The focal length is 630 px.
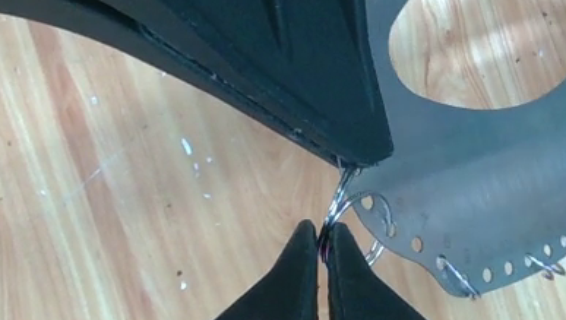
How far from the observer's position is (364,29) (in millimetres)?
153

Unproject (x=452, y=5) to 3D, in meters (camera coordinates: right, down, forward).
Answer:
(0.077, -0.071, 0.282)

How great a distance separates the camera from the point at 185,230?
32.1 cm

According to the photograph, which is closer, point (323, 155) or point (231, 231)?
point (323, 155)

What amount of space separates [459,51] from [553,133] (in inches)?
2.19

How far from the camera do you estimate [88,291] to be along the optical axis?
336 mm

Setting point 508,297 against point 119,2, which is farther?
point 508,297

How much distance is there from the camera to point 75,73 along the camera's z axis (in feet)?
1.076

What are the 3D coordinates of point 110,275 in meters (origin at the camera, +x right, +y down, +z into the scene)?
(-0.088, 0.059, 0.333)

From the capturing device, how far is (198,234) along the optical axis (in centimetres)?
31.9

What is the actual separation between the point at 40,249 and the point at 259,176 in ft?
0.414

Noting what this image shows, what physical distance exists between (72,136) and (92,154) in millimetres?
14

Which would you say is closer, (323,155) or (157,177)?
(323,155)

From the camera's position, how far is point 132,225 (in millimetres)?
327

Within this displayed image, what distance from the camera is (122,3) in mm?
127

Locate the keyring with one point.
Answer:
(335, 211)

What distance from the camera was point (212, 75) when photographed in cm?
14.3

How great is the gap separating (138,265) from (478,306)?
0.558 ft
